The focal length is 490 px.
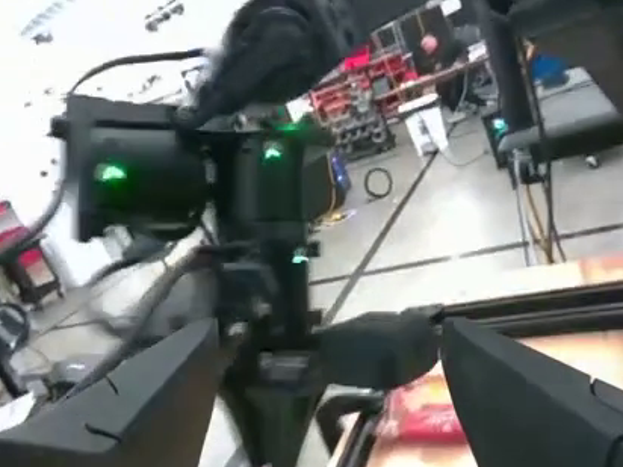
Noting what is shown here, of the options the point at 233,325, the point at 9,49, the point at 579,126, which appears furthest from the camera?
the point at 9,49

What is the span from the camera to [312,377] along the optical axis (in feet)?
0.806

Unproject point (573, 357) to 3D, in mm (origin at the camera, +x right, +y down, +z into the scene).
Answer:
(277, 132, 525)

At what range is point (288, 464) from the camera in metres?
0.273

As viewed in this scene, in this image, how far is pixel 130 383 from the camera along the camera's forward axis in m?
0.070

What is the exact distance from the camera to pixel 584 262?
67.1 centimetres

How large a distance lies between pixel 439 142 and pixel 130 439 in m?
5.491

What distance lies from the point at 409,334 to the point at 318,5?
17.9 cm

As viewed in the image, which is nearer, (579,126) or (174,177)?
(174,177)

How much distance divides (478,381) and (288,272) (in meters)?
0.182

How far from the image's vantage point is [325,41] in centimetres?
27.2

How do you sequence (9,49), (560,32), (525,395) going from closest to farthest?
(525,395) < (560,32) < (9,49)

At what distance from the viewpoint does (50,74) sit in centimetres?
487.6

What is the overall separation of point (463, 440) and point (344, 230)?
3.666m

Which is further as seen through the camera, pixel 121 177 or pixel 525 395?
pixel 121 177

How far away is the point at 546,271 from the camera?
0.690 meters

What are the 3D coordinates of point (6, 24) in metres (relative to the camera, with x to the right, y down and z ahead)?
(-2.909, -1.990, 4.567)

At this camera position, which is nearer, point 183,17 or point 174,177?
point 174,177

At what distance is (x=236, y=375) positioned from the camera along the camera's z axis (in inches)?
10.51

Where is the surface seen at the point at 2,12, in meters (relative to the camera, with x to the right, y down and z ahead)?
(-2.891, -2.062, 4.472)

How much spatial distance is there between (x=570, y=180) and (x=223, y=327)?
353.7 centimetres

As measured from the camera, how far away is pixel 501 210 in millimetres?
3279

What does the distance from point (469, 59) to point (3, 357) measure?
4.847 meters
